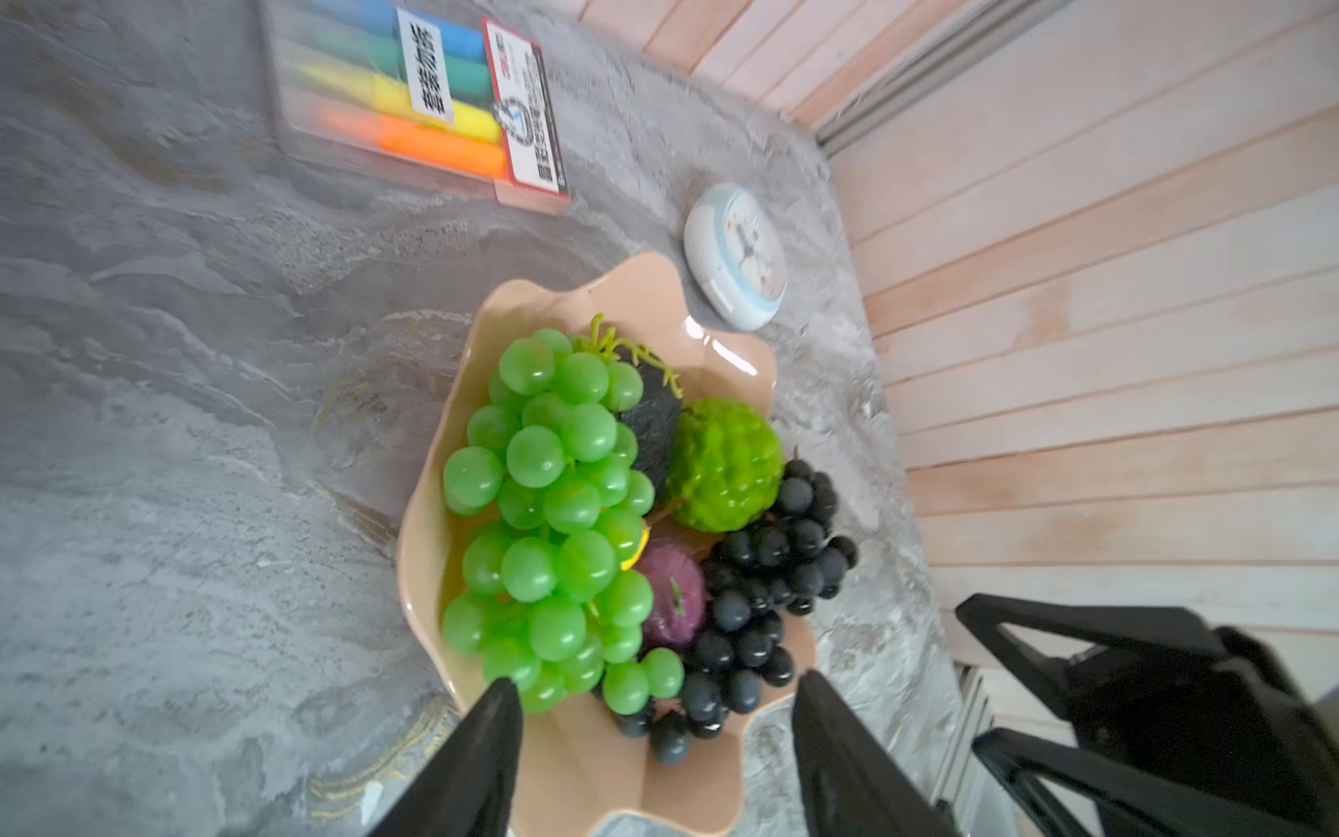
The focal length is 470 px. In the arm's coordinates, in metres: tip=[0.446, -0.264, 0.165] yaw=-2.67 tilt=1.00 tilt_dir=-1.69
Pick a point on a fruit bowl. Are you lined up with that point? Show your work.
Fruit bowl: at (593, 774)
Going straight down, the gripper lands at: (496, 664)
Gap right in the picture ≈ 0.064 m
Gap up in the picture ≈ -0.048 m
Picture right, in the arm's axes = (cos(yaw), sin(yaw)) = (cos(-2.67), sin(-2.67)) = (-0.891, -0.454)
Picture up, in the arm's axes = (-sin(yaw), cos(yaw)) = (0.454, -0.891)
Move = gap right · picture right + gap up · picture up = 0.064 · (-0.891, -0.454) + (-0.048) · (0.454, -0.891) = (-0.079, 0.014) m
Target = tip + move = (0.446, -0.264) + (-0.079, 0.014) = (0.367, -0.250) m
Length of the move = √((-0.079)² + 0.014²) = 0.080 m
Lined up (within 0.02 m)? 0.080 ≥ 0.02, so no
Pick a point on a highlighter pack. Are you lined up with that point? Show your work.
Highlighter pack: at (411, 97)
Going straight down, the gripper lands at: (496, 664)
Gap right in the picture ≈ -0.044 m
Gap up in the picture ≈ 0.224 m
Picture right, in the arm's axes = (cos(yaw), sin(yaw)) = (cos(-2.67), sin(-2.67)) = (-0.891, -0.454)
Picture up, in the arm's axes = (-sin(yaw), cos(yaw)) = (0.454, -0.891)
Move = gap right · picture right + gap up · picture up = -0.044 · (-0.891, -0.454) + 0.224 · (0.454, -0.891) = (0.141, -0.180) m
Target = tip + move = (0.446, -0.264) + (0.141, -0.180) = (0.587, -0.444) m
Length of the move = √(0.141² + (-0.180)²) = 0.229 m
Lined up (within 0.02 m)? 0.229 ≥ 0.02, so no
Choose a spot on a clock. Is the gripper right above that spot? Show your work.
Clock: at (732, 245)
Going straight down, the gripper lands at: (496, 664)
Gap right in the picture ≈ 0.184 m
Gap up in the picture ≈ 0.262 m
Picture right, in the arm's axes = (cos(yaw), sin(yaw)) = (cos(-2.67), sin(-2.67)) = (-0.891, -0.454)
Picture up, in the arm's axes = (-sin(yaw), cos(yaw)) = (0.454, -0.891)
Move = gap right · picture right + gap up · picture up = 0.184 · (-0.891, -0.454) + 0.262 · (0.454, -0.891) = (-0.045, -0.317) m
Target = tip + move = (0.446, -0.264) + (-0.045, -0.317) = (0.401, -0.581) m
Length of the move = √((-0.045)² + (-0.317)²) = 0.320 m
Lined up (within 0.02 m)? 0.320 ≥ 0.02, so no
